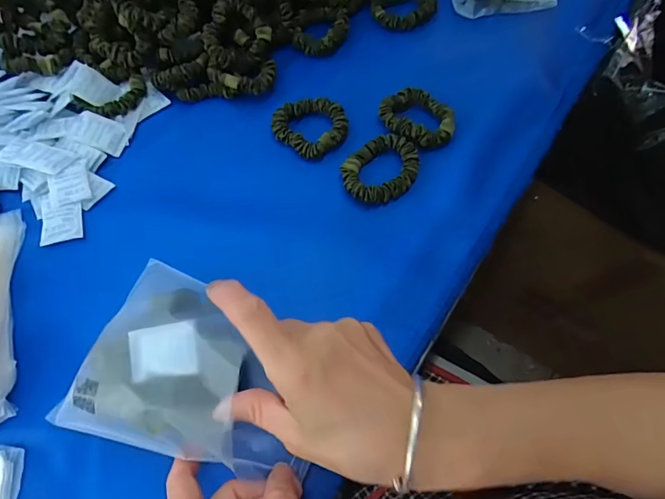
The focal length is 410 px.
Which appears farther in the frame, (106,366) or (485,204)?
(485,204)

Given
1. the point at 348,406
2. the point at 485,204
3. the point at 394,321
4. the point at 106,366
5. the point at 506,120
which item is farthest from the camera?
the point at 506,120

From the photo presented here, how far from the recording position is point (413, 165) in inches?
14.35

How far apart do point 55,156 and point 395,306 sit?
32.5 centimetres

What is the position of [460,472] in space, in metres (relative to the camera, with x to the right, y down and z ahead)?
(0.061, 0.107, 0.196)

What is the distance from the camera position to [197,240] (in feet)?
1.17

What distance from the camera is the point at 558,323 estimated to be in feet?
2.64

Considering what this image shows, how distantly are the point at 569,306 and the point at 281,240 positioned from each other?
0.59 metres

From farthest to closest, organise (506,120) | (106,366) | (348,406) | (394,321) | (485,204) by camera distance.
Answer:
1. (506,120)
2. (485,204)
3. (394,321)
4. (106,366)
5. (348,406)

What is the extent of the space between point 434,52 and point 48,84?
15.80 inches

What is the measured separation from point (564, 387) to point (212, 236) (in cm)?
28.4

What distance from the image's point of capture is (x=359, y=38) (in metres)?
0.45

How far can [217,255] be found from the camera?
35.3 centimetres

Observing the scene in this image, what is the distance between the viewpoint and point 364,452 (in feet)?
0.65

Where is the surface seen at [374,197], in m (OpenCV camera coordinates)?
(0.036, -0.044, 0.351)

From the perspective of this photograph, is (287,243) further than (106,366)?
Yes

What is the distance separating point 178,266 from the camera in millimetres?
342

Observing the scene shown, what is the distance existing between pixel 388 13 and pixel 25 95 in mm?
382

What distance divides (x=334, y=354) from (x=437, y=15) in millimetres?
419

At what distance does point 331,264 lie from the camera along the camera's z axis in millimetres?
348

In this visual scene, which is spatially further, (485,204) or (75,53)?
(75,53)

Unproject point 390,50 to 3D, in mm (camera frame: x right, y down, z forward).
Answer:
(63, -215, 443)

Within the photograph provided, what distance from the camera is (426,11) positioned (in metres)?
0.45
